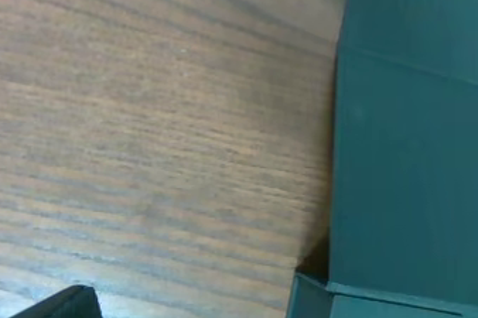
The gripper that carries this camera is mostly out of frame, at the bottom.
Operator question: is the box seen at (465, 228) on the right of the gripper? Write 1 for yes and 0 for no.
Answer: 1
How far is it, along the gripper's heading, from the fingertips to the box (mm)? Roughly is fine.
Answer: About 161 millimetres.
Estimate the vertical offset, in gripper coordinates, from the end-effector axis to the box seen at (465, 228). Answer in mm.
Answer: Down: 93 millimetres.
